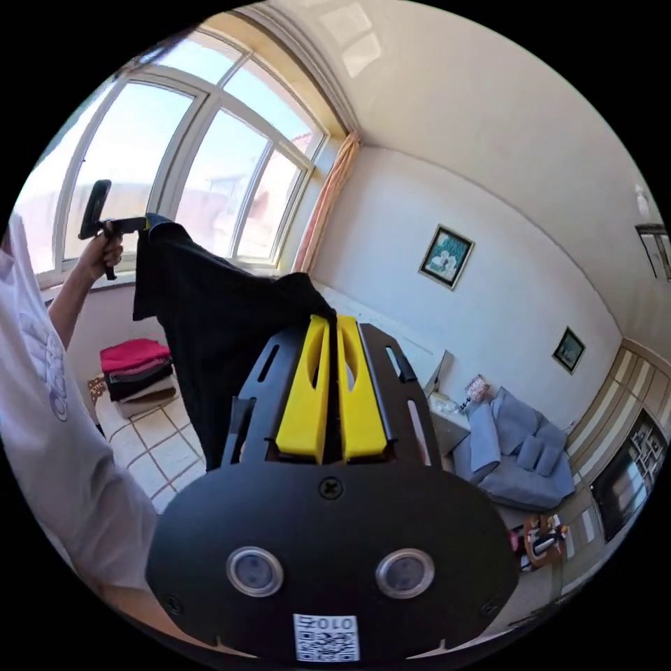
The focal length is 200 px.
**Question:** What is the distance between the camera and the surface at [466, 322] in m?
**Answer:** Around 2.24m.

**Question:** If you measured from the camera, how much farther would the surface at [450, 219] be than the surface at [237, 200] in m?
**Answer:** Around 0.49m.

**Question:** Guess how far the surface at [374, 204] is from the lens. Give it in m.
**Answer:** Around 2.19m.

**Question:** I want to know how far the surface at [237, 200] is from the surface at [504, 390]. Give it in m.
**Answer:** Around 4.02m.

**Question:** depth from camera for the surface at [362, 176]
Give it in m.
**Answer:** Around 2.10m.

